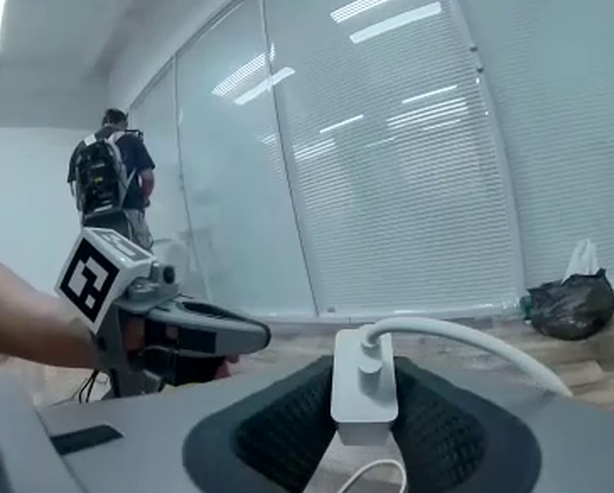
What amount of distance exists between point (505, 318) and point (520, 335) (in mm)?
169

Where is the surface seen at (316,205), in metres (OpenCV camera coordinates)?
(0.048, -0.230, 1.418)

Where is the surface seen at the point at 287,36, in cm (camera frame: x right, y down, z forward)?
(-18.5, -130.3, 134.1)

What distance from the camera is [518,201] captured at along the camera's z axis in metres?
0.83

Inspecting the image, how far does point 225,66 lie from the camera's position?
1687mm

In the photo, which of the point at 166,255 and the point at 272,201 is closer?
the point at 272,201

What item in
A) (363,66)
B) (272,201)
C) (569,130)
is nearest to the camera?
(569,130)

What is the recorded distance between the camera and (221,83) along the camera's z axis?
1.73 metres

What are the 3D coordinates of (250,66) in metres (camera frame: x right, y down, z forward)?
(-0.436, -1.206, 1.543)

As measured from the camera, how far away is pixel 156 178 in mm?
2440

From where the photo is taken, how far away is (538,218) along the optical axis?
2.598 ft

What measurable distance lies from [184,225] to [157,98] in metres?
1.39

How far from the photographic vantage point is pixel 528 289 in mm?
832

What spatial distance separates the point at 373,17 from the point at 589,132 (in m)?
1.20

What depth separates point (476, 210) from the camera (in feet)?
3.09

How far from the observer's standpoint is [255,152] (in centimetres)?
161.3

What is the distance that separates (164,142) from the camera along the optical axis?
7.493ft

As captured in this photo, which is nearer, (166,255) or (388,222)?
(388,222)

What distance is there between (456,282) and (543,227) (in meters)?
0.48

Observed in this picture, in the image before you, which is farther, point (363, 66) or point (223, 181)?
point (223, 181)

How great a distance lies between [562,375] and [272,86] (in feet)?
6.44

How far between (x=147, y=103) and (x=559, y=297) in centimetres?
369.2

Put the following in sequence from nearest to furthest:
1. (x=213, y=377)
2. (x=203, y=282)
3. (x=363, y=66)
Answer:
(x=213, y=377) → (x=363, y=66) → (x=203, y=282)
